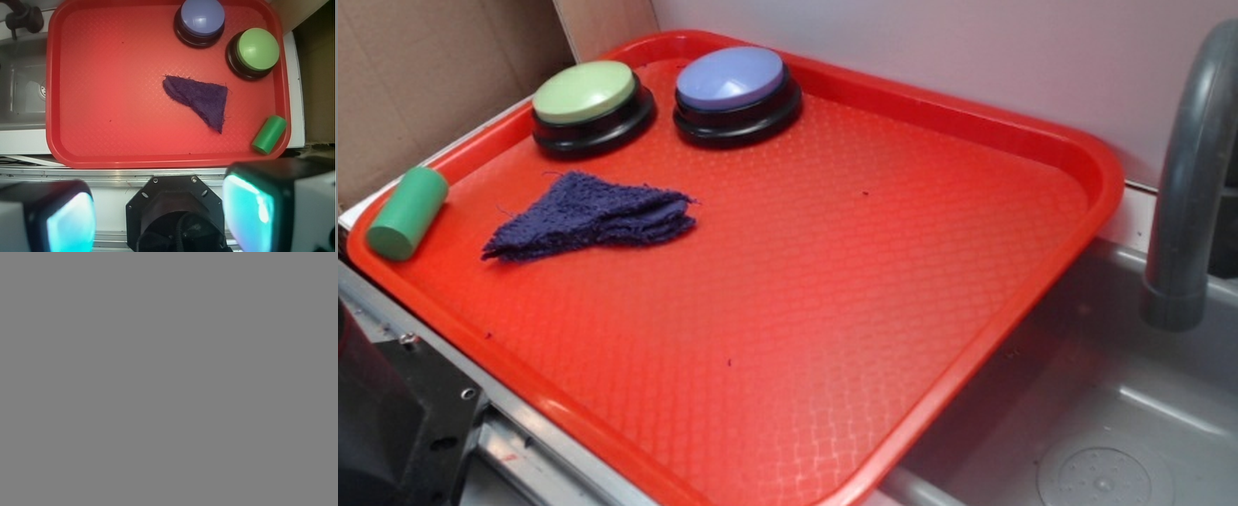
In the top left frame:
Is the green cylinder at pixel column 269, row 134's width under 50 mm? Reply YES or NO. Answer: YES
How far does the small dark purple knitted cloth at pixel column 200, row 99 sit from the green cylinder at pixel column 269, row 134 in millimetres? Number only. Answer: 125
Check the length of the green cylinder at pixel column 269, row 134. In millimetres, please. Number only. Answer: 67
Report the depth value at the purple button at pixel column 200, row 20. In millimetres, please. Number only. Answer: 265
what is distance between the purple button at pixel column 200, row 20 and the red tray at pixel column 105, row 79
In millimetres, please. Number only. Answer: 182
